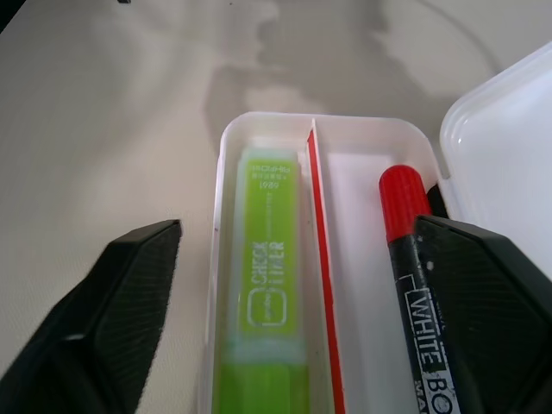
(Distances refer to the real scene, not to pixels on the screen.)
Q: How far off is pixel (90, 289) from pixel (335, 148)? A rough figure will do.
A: 5 inches
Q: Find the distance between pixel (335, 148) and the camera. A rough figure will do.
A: Close to 6 inches.
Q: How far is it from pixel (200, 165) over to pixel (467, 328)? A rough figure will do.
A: Roughly 5 inches.
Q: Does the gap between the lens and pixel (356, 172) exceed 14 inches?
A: No.
